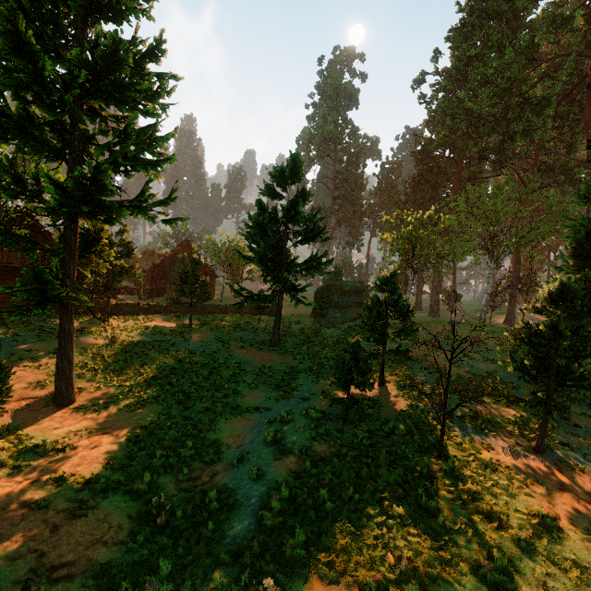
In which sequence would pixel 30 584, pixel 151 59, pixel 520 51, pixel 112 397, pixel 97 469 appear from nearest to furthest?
1. pixel 30 584
2. pixel 97 469
3. pixel 151 59
4. pixel 112 397
5. pixel 520 51

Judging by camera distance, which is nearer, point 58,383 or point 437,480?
point 437,480

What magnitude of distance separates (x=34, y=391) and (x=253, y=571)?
13145 millimetres

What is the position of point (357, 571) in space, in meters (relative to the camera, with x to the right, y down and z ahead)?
(1.26, 5.56, 5.96)

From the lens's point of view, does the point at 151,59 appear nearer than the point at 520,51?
Yes

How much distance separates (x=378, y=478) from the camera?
8.75 m

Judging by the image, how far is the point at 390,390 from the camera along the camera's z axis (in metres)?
15.0

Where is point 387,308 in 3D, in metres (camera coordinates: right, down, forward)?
(4.75, 0.69, 15.27)

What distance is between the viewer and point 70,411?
12.6 m

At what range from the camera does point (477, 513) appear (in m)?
7.52

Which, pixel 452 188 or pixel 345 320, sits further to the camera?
pixel 452 188

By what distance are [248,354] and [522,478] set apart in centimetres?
1603

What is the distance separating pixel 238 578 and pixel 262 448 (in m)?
4.73

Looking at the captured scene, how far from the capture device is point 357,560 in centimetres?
621

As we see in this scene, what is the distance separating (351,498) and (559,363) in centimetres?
941

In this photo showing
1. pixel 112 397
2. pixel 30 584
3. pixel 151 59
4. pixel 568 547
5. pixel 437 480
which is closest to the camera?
pixel 30 584

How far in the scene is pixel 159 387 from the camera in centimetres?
1542

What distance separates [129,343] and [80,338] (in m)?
2.93

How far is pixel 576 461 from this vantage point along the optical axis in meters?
10.4

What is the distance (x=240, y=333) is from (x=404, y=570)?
66.9ft

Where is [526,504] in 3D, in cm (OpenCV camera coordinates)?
(620, 561, 793)

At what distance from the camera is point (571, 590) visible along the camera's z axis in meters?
5.78

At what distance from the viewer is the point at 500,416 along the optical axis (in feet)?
43.8
